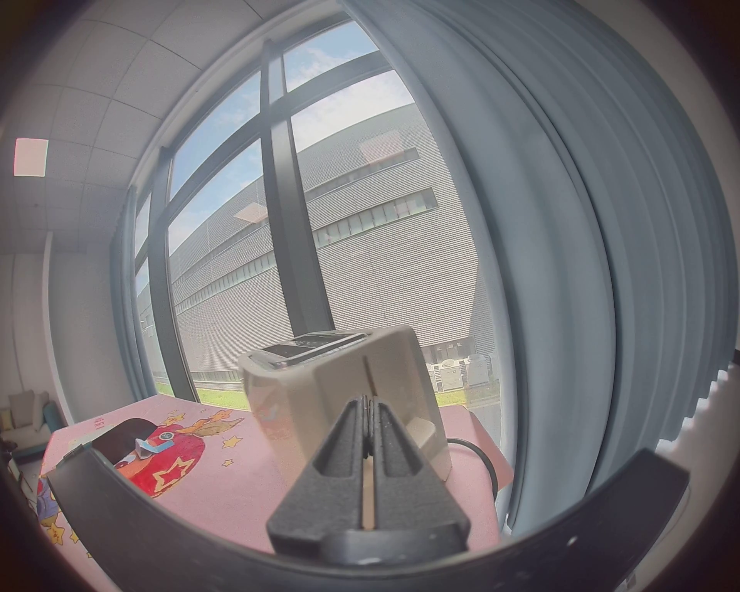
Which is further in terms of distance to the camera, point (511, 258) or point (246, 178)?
point (246, 178)

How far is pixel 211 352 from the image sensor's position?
1.013m

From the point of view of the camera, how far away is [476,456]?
0.153 metres

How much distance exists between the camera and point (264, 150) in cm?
63.3

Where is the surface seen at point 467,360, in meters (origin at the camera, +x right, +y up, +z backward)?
(0.312, -0.206, -0.581)

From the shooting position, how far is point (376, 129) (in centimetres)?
59.2

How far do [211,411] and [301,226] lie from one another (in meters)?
0.633

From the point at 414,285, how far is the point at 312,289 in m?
0.335

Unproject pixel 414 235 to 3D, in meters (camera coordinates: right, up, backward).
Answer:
(0.141, 0.184, -0.599)

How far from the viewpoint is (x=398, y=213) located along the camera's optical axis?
0.608 m

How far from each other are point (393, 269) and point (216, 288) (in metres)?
0.962

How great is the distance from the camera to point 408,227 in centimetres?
60.2

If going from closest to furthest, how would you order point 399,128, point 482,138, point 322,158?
1. point 482,138
2. point 399,128
3. point 322,158

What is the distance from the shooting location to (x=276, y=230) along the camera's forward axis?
2.046ft

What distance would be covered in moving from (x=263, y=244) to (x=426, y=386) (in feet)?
2.880

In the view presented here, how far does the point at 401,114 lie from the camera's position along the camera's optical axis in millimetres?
551

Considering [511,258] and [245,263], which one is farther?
[245,263]

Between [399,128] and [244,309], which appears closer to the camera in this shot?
[399,128]

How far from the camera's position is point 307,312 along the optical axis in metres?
0.621

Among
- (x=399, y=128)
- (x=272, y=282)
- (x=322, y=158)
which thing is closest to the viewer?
(x=399, y=128)

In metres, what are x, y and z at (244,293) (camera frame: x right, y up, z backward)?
(-0.586, 0.009, -0.863)

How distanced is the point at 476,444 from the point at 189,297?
61.85 inches

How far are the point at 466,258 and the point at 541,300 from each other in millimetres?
300
